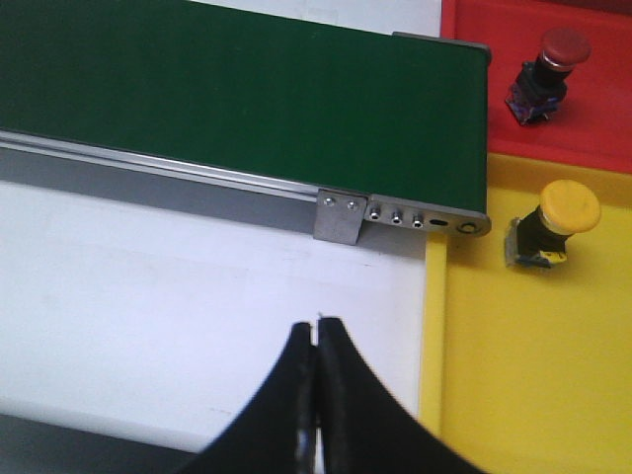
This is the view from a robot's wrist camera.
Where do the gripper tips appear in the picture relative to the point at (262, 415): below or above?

In the picture, the gripper tips are above the point at (262, 415).

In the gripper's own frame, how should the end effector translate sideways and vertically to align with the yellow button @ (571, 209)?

To line the gripper up with the yellow button @ (571, 209) in its own frame, it should move 160 millimetres to the right and 29 millimetres down.

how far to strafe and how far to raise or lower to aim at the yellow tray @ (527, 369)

143 millimetres to the right and 139 millimetres down, roughly.

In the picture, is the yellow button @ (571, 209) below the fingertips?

No.

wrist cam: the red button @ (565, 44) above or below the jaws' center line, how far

Roughly 69 millimetres up.

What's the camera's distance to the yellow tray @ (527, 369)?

Close to 336 millimetres.

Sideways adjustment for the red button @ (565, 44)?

Estimate: 189 millimetres to the right.

